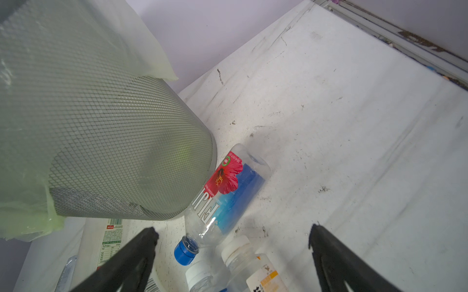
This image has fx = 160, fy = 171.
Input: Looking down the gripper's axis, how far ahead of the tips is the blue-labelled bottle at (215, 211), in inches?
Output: 3.7
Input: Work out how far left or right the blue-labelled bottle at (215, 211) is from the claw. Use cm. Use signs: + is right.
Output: -2.3
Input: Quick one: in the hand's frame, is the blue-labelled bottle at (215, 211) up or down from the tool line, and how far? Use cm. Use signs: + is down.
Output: 8.7
